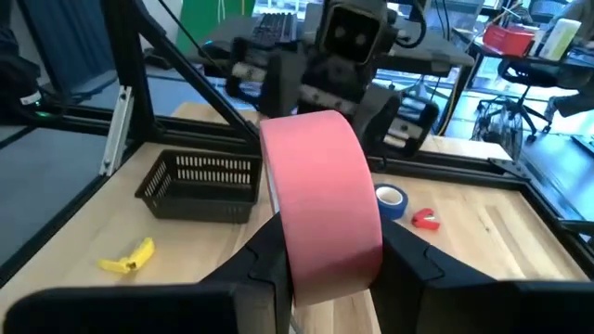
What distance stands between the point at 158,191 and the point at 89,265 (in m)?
0.123

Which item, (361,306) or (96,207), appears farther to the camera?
(96,207)

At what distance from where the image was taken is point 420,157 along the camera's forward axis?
616mm

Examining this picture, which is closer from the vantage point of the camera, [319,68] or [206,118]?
[319,68]

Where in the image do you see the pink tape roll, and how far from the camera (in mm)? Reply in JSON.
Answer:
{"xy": [320, 199], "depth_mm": 78}

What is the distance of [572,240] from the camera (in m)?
0.463

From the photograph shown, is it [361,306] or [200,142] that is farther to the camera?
[200,142]

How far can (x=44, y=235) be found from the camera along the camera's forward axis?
0.380m

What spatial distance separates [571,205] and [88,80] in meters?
3.942

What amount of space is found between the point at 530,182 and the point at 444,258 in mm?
647

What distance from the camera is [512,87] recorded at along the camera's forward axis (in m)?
3.012

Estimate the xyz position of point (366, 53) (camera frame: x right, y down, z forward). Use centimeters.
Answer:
(5.1, -9.2, 24.3)

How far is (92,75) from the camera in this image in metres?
2.670

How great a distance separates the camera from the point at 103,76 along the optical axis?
9.005ft

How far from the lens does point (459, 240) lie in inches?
17.89

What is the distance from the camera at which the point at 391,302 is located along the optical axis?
0.075 metres

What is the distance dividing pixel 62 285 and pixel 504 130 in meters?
3.250

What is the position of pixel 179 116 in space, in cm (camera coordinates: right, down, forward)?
(-26.7, -11.0, 64.8)
